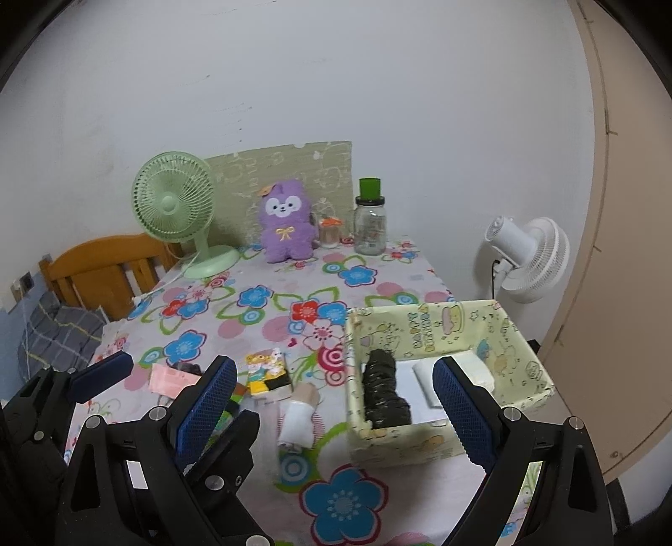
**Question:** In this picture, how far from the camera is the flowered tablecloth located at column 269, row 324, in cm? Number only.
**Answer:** 43.4

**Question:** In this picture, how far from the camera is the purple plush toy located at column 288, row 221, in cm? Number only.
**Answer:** 61.2

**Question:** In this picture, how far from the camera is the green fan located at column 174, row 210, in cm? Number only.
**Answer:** 46.3

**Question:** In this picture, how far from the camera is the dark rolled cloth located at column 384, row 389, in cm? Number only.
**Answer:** 25.0

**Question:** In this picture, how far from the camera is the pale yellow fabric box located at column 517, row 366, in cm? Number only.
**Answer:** 22.1

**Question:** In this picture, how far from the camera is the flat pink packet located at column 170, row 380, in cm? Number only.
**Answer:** 26.7

